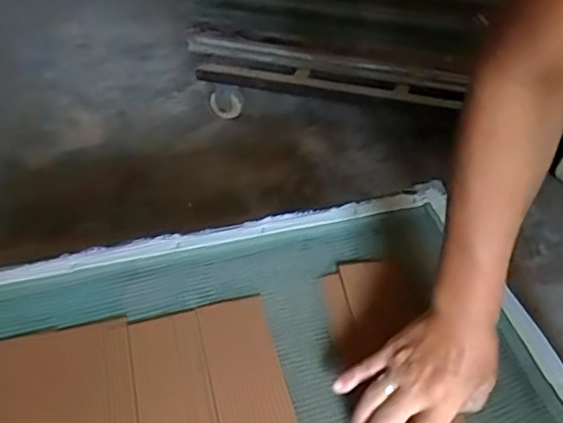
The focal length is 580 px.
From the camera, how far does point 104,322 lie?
59.2 centimetres

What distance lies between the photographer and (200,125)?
175.2 cm

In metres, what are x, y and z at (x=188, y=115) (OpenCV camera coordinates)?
(-0.292, -0.301, 1.803)

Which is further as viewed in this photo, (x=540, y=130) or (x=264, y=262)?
(x=264, y=262)

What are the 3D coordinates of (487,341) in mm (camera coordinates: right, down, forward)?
(172, 109, 480)

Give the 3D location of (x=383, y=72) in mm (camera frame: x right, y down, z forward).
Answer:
(263, -360, 1492)

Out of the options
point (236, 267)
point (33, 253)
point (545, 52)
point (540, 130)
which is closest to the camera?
point (545, 52)

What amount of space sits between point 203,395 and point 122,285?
0.15m

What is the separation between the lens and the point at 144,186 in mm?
1514

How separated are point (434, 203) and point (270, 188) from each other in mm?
850

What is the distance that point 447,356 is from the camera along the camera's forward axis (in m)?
0.48

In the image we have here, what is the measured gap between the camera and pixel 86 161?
5.102 ft

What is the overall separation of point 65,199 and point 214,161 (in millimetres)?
397

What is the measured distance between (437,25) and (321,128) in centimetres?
45.0

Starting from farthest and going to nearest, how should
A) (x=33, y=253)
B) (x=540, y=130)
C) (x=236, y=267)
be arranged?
(x=33, y=253) > (x=236, y=267) > (x=540, y=130)

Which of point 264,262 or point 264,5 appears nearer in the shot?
point 264,262

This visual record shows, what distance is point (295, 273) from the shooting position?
63.8 centimetres

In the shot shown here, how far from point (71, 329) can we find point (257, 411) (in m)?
0.20

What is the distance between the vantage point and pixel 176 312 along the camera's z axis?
0.60m

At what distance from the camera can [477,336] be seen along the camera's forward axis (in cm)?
47.8

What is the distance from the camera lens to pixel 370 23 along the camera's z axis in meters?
1.41

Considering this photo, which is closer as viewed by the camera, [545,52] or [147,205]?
[545,52]

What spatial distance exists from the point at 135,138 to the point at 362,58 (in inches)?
27.15
